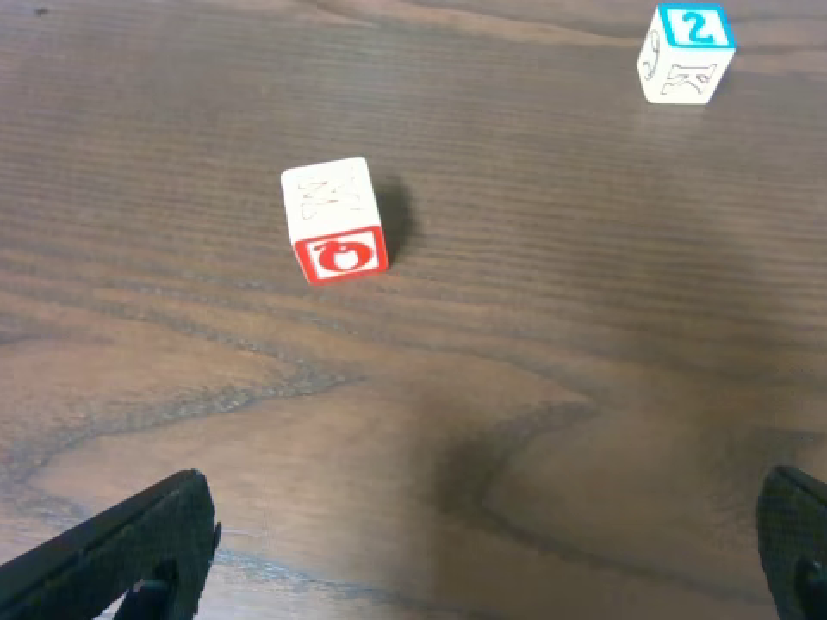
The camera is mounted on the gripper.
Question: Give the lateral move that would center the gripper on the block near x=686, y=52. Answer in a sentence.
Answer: Centering the tool tip on the block near x=686, y=52 calls for a sideways translation of 8.6 centimetres right.

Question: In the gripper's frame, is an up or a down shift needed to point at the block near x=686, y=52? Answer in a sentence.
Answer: In the end effector's frame, the vertical direction toward the block near x=686, y=52 is up.

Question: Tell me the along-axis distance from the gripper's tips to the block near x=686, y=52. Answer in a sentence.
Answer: In the gripper's forward direction, the gap from the tips to the block near x=686, y=52 measures 18.5 centimetres.

